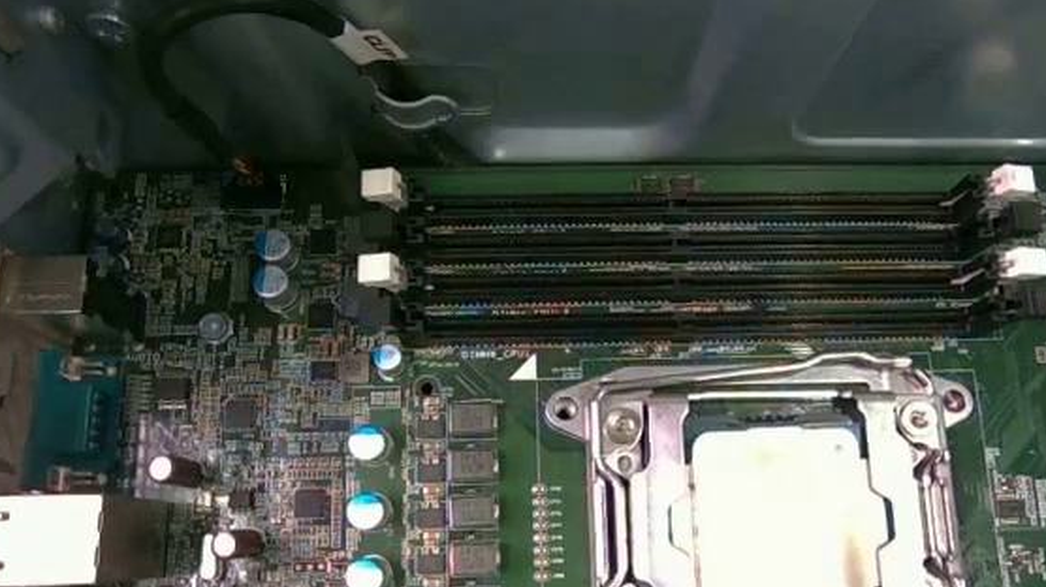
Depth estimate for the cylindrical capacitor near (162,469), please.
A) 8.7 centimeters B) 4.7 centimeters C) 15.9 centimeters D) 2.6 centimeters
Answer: C
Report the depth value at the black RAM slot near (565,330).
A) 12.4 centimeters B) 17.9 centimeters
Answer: B
